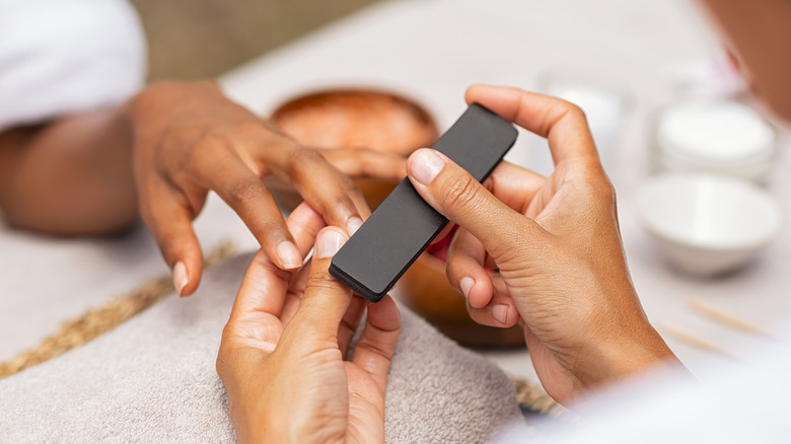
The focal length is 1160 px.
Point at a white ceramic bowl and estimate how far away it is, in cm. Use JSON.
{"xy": [709, 220], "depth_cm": 68.5}
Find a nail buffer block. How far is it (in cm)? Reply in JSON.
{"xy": [413, 213], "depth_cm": 49.6}
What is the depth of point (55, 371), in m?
0.499
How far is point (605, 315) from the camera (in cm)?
47.8
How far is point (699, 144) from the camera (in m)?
0.731
